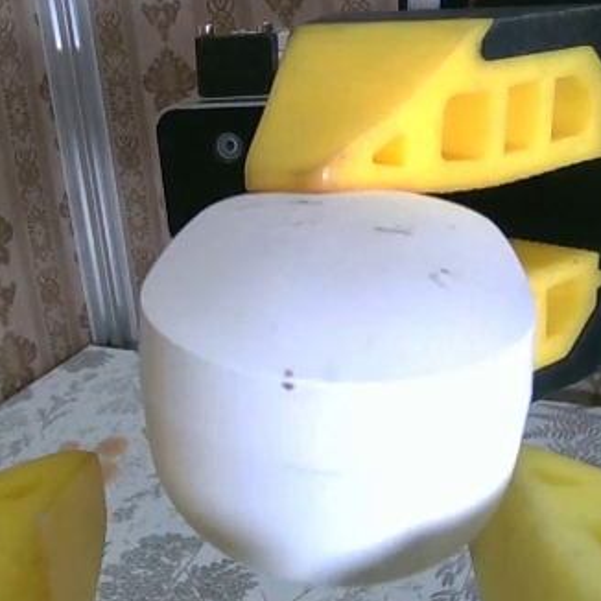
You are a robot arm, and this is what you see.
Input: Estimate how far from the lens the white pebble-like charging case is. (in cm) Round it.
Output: 7
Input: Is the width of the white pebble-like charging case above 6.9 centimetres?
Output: no
